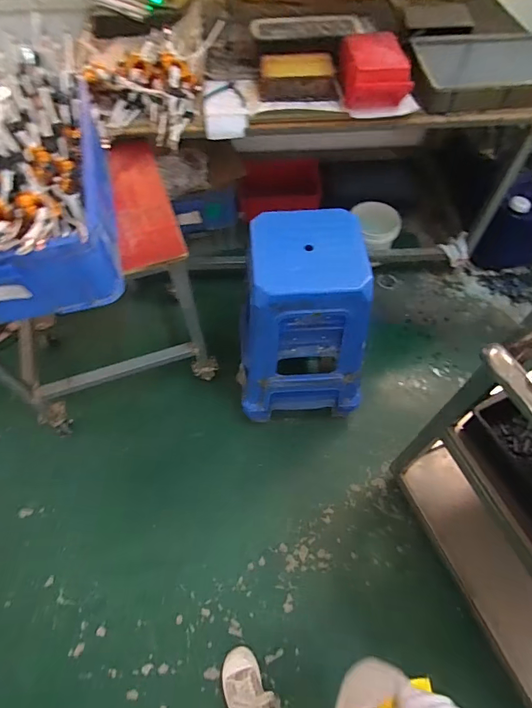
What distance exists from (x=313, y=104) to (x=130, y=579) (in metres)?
1.562

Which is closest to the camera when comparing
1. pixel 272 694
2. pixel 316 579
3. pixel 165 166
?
pixel 272 694

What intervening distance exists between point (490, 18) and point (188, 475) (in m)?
2.182

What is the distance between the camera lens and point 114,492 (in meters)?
1.462

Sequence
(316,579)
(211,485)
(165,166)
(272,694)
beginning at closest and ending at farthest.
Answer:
(272,694)
(316,579)
(211,485)
(165,166)

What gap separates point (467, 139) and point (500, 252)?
60.0 cm

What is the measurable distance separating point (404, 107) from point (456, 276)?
1.035 metres

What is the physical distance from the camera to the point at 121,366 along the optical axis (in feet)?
4.718

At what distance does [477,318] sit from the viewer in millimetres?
1816

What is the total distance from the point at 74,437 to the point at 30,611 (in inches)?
22.44

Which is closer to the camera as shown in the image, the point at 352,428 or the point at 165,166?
the point at 352,428

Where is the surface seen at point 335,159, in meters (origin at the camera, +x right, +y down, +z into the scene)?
(0.406, -1.146, 2.399)

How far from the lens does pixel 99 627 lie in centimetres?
123.4

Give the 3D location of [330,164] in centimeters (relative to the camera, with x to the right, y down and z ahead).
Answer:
(38.7, -113.0, 243.1)

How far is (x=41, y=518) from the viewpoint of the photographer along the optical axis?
1.414 meters

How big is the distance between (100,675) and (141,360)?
0.944 metres

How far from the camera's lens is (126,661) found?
1197mm

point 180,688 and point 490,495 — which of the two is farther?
point 180,688

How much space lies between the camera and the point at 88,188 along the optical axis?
0.834 m

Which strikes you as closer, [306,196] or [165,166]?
[165,166]

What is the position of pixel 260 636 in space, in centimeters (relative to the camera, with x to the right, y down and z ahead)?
(-1.6, 84.7, 122.1)

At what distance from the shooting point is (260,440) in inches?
59.58

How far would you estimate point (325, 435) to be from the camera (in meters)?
1.492
